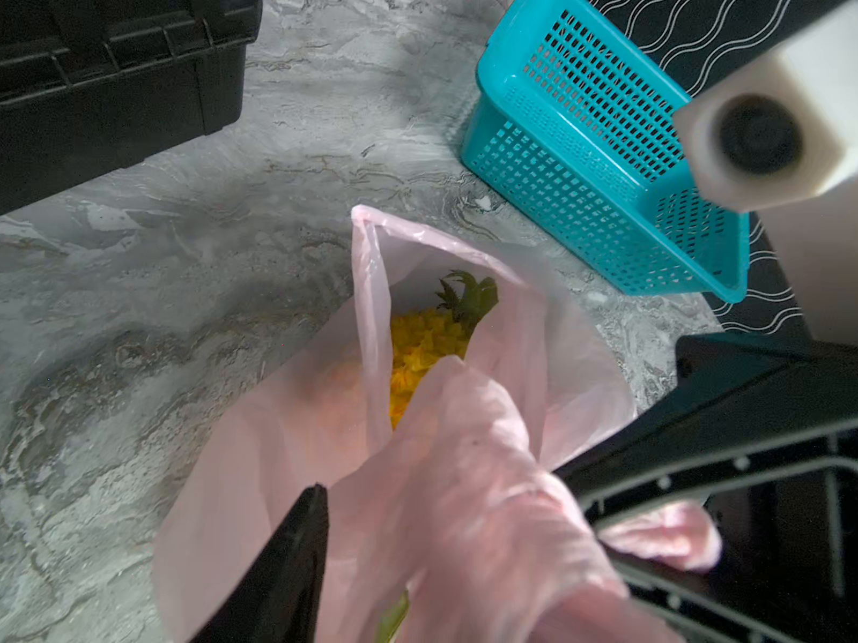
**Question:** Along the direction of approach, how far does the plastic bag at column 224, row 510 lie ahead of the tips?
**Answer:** 9.7 centimeters

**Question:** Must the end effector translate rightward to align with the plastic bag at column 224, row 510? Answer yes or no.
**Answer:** No

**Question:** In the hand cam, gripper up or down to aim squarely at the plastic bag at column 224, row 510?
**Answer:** Down

